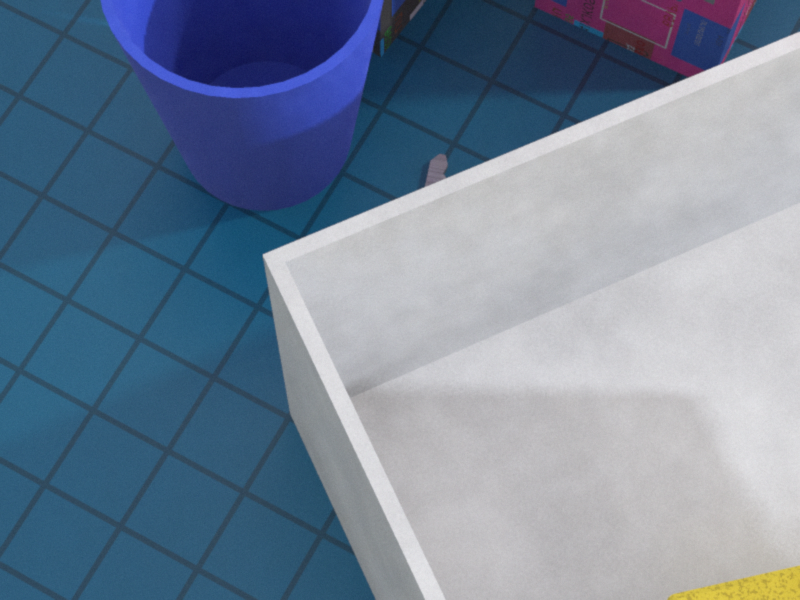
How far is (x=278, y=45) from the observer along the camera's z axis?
21.74 inches

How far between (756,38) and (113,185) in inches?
8.64

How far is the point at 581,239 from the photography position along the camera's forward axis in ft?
1.585

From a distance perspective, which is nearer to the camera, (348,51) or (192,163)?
(348,51)

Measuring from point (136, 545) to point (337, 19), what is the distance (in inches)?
6.73

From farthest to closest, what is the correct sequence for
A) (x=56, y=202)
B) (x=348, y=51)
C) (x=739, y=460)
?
(x=56, y=202) > (x=739, y=460) > (x=348, y=51)

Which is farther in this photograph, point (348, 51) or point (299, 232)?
point (299, 232)

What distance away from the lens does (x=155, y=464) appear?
0.511 metres

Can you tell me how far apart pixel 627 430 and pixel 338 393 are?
5.78 inches

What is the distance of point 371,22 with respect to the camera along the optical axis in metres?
0.460

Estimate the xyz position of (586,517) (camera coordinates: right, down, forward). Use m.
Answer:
(0.055, 0.065, 0.503)

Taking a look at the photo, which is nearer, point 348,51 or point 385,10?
point 348,51

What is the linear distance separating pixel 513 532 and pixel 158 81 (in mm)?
167

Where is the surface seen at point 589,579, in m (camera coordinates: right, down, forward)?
(0.055, 0.082, 0.496)

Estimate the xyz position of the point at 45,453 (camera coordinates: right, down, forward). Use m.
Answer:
(-0.107, 0.046, 0.513)

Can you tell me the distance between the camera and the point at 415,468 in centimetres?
50.8

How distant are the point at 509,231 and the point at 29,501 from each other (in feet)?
0.556

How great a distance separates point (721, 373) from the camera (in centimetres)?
52.0

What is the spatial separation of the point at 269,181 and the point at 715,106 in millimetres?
145

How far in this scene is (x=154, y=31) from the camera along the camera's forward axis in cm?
50.9

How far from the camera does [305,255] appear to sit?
0.408 m

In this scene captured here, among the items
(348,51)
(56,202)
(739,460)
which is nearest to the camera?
(348,51)

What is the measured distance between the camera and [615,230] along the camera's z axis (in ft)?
1.604
